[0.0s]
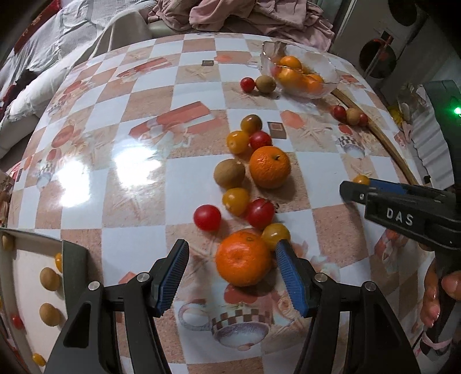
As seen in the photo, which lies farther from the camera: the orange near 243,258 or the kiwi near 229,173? kiwi
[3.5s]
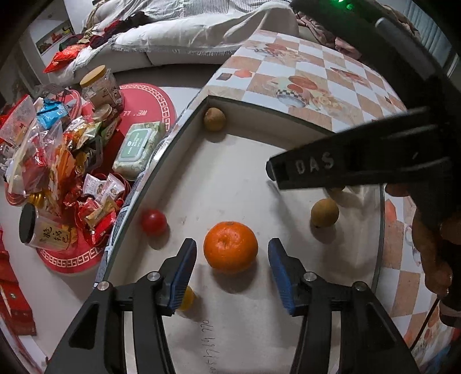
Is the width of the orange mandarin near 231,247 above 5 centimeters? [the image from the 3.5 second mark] no
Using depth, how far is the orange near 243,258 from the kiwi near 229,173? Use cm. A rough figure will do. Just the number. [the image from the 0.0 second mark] 6
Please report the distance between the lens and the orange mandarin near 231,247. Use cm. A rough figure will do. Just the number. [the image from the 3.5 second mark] 11
